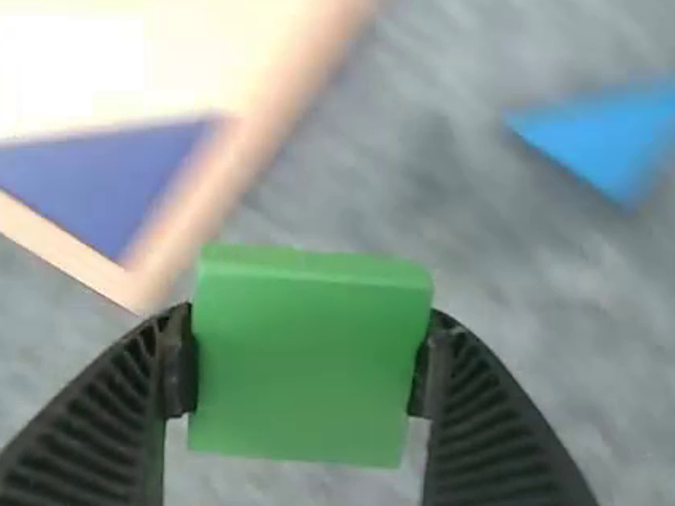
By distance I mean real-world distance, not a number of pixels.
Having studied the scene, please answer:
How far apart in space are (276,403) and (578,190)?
0.371 feet

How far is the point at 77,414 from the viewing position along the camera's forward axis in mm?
97

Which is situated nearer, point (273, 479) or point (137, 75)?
point (137, 75)

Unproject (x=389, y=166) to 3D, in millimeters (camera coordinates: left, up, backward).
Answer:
(-14, 23, -193)

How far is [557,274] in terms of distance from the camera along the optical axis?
8.23 inches

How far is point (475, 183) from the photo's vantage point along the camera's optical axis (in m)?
0.20

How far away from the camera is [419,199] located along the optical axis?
0.646 ft

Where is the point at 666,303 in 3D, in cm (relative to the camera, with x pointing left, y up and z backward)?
(-9.6, -1.4, -21.5)

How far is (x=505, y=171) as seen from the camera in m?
0.20

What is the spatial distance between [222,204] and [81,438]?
100mm

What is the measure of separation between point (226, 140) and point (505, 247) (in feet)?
0.28

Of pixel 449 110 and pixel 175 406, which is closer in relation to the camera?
pixel 175 406

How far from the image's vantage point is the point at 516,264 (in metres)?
0.21

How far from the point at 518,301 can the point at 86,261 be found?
122 mm

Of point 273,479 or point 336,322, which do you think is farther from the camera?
point 273,479

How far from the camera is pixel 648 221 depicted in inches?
8.05

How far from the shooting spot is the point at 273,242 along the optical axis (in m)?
0.20

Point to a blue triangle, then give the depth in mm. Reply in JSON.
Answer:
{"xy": [613, 137], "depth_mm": 186}

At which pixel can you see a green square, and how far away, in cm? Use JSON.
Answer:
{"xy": [301, 350], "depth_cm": 12.5}
